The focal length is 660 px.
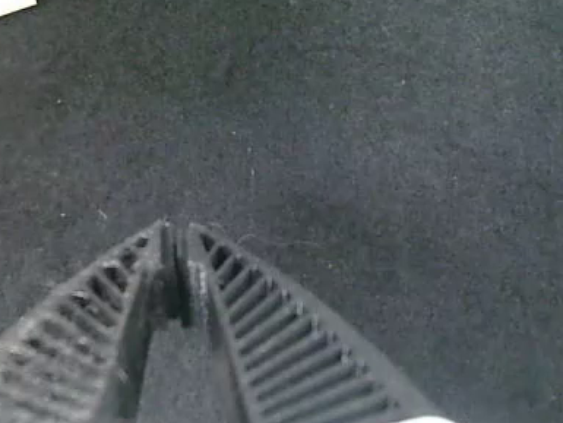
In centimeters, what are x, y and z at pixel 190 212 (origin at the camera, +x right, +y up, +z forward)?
(-2.4, 0.0, 17.5)

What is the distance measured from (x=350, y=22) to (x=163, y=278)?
105mm

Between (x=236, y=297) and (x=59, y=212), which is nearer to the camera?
(x=236, y=297)

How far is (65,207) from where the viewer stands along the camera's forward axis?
0.17m

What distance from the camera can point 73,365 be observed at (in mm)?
96

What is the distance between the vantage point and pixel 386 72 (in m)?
0.19

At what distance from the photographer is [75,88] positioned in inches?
7.04

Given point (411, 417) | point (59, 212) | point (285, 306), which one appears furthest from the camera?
point (59, 212)

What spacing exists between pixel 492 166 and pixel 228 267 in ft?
0.32

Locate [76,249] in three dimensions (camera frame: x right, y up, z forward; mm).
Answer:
(-53, -10, 169)

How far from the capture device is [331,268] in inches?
6.98

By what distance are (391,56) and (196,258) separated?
0.10 metres

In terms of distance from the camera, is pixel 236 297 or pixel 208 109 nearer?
pixel 236 297

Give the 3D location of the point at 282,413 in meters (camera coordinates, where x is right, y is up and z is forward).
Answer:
(0.000, -0.027, 0.092)

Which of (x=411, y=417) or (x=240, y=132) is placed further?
(x=240, y=132)

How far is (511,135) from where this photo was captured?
0.19 meters

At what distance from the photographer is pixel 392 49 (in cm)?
19.4

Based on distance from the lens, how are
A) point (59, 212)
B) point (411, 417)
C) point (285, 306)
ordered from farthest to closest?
1. point (59, 212)
2. point (285, 306)
3. point (411, 417)

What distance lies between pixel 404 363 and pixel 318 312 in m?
0.07

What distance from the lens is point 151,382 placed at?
16.5 centimetres

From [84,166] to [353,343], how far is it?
101 millimetres

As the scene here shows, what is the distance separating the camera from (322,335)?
0.10 meters
